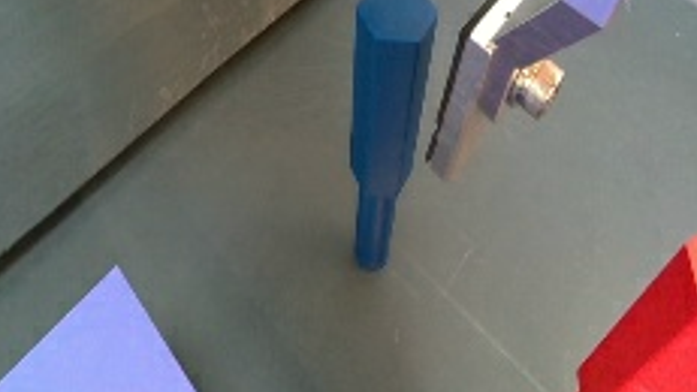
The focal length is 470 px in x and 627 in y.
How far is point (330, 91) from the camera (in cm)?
25.4
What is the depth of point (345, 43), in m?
0.272
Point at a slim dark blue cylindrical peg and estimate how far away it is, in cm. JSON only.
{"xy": [396, 22], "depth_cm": 12.8}
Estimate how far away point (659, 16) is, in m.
0.277
